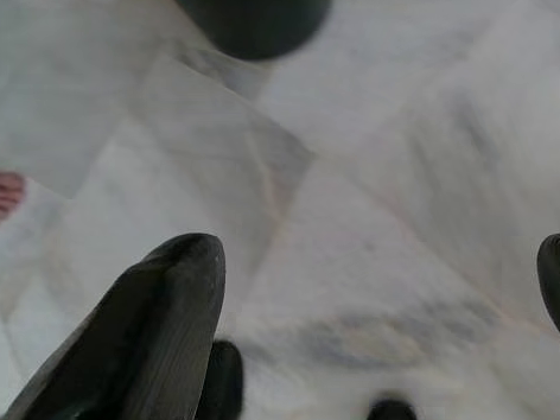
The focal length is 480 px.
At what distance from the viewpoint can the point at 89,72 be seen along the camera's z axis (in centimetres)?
86.5

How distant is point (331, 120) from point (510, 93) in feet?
0.880

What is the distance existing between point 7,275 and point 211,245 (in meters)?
0.828

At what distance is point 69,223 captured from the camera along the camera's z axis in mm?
800

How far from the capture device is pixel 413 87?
0.712m

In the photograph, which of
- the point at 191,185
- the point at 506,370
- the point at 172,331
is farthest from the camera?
the point at 191,185

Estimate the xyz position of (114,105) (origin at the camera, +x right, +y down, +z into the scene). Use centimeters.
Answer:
(-28.5, -18.1, 84.3)

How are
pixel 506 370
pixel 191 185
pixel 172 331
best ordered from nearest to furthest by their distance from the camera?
pixel 172 331 → pixel 506 370 → pixel 191 185

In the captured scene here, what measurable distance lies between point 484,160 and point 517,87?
0.410 feet

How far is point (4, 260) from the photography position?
2.649 ft

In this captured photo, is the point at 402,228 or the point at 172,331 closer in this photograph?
the point at 172,331

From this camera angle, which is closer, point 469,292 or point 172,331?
point 172,331

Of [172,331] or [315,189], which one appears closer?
[172,331]

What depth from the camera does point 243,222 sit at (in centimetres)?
72.3

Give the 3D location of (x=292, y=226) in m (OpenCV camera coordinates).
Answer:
(0.017, 0.023, 0.707)

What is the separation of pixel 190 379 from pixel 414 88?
69.8cm

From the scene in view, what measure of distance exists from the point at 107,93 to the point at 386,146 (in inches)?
19.39

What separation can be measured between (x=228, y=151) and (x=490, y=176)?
0.394m

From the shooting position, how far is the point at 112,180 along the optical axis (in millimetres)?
803

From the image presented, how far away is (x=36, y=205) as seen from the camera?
82.4 centimetres

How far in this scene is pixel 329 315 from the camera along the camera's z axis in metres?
0.673

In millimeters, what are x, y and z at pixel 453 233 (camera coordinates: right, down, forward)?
(245, 32, 663)

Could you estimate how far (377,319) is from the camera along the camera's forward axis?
660 mm
